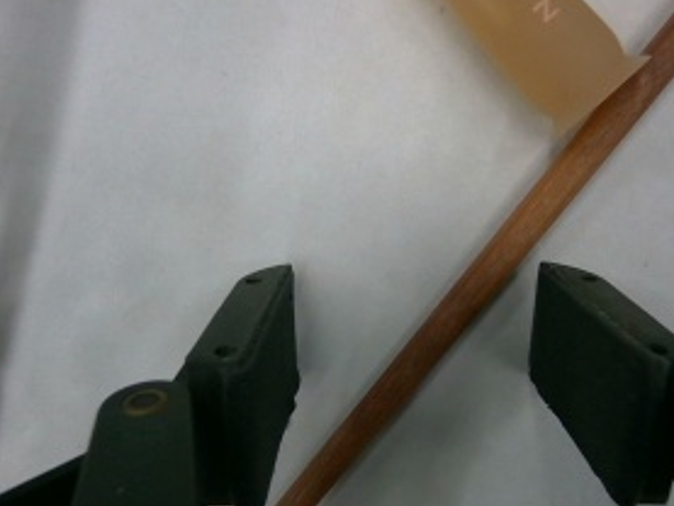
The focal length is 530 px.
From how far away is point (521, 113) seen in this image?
0.345ft

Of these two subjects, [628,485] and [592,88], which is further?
[592,88]

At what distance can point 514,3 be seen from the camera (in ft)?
0.310

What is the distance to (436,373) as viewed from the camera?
4.15 inches

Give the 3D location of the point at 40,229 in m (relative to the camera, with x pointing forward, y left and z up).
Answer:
(0.113, 0.061, 0.005)

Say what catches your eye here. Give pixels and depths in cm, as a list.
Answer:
- thin brown wooden stick (538, 212): 10.4 cm

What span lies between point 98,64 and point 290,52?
0.040 m

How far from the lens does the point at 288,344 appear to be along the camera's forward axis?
0.087 m

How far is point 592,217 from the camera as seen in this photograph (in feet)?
0.340

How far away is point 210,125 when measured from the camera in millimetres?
110

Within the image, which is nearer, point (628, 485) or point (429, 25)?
point (628, 485)

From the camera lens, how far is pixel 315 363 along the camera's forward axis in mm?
108

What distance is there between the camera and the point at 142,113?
11.2cm

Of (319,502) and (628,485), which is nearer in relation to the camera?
(628,485)

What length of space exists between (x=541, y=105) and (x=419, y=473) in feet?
0.251

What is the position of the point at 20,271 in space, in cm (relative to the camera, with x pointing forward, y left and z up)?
(11.3, 6.5, -0.4)

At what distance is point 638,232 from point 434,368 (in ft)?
0.163

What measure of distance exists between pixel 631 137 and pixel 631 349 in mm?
57
